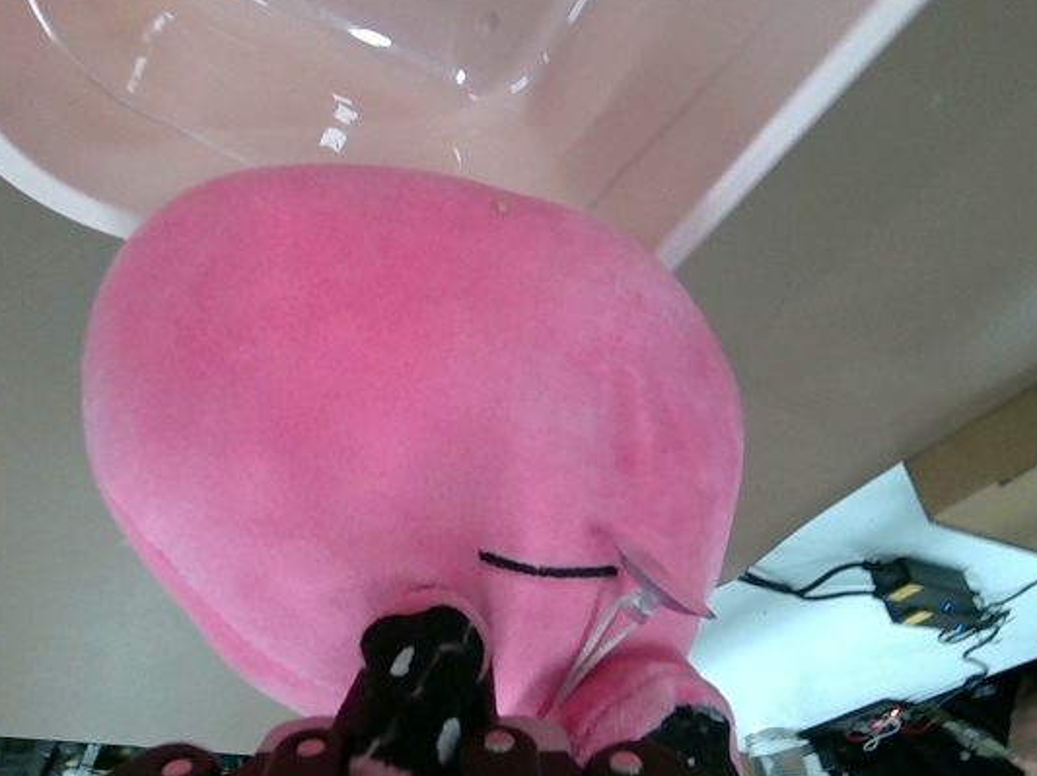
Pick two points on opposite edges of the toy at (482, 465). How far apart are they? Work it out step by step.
Real size ≈ 17.1 cm
Edges: (91, 460), (740, 469)
Apparent size = √((740 − 91)² + (469 − 460)²) = 649 px
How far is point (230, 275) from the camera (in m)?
0.186
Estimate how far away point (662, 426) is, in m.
0.192
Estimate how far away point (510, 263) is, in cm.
19.1
